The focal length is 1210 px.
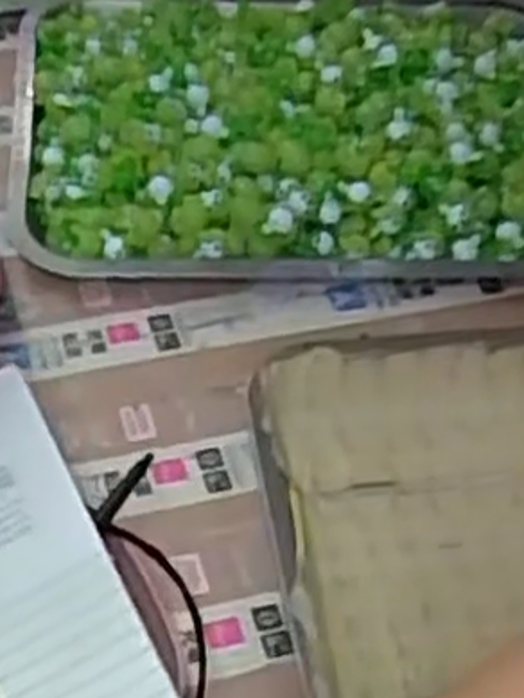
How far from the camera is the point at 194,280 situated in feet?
2.276

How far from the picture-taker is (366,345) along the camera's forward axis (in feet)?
2.187

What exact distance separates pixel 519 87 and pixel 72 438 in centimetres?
39.6

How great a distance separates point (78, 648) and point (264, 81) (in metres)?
0.430

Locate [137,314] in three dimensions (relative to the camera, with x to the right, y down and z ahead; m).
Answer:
(-0.070, -0.018, 0.688)

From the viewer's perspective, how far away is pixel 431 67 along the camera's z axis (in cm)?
81.1

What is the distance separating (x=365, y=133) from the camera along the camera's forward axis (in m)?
0.746

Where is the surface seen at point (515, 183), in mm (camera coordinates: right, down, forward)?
(150, -96, 749)

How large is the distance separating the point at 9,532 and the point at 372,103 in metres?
0.391

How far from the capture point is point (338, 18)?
2.767 ft

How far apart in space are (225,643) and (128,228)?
0.873 ft

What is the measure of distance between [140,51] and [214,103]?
0.082m

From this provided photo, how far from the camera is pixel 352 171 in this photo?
0.731 metres

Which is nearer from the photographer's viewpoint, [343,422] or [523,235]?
[343,422]

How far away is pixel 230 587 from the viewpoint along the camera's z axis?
1.858ft

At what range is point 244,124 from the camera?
2.450 ft

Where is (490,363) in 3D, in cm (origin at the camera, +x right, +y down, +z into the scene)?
(12.2, 0.9, 66.0)

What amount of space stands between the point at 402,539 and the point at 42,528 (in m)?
0.199

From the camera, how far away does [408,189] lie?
2.399 feet
